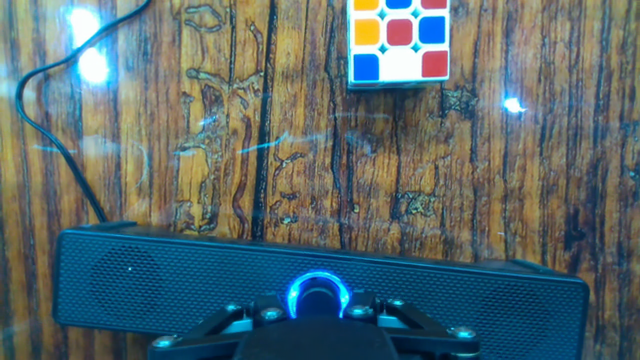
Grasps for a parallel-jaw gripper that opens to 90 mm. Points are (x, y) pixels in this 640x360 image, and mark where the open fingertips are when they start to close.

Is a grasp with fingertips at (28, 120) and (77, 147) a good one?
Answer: No

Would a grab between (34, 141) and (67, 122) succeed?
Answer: Yes

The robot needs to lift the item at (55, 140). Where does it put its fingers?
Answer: [[39, 147], [74, 126]]

